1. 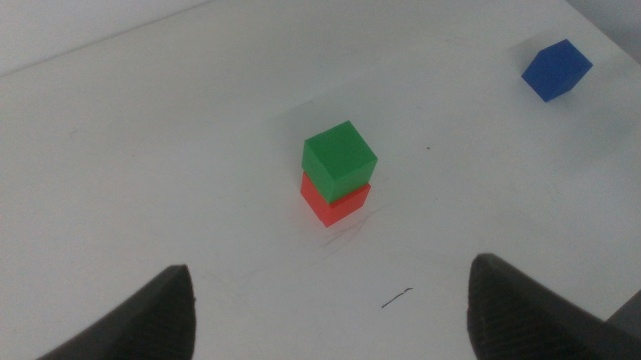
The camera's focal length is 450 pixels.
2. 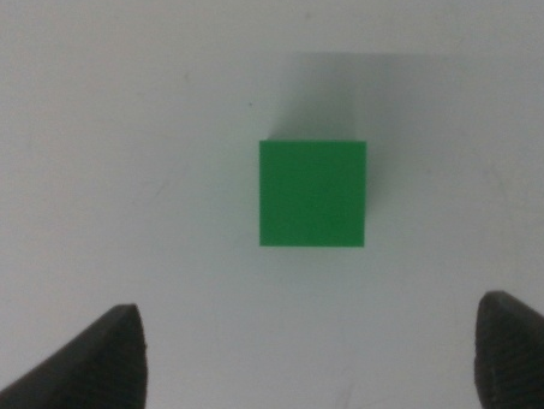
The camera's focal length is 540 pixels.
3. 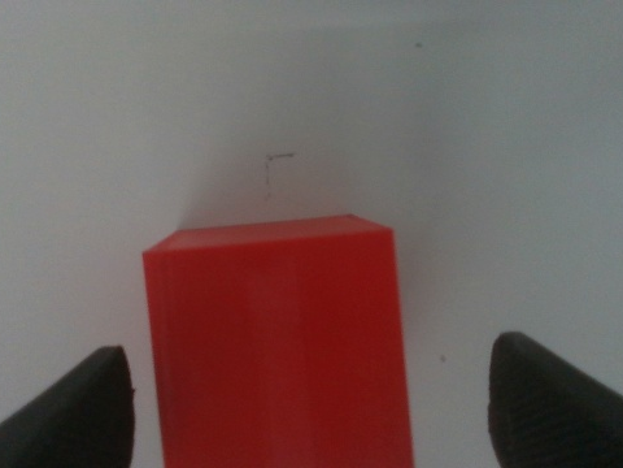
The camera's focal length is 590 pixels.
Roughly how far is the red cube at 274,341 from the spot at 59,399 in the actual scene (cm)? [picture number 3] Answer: 4.0
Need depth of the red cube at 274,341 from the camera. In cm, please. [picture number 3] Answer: 11.5
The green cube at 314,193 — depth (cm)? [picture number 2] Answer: 24.3
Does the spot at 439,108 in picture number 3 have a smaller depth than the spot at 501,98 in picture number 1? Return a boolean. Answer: true
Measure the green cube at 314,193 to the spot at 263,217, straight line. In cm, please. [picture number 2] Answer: 2.5
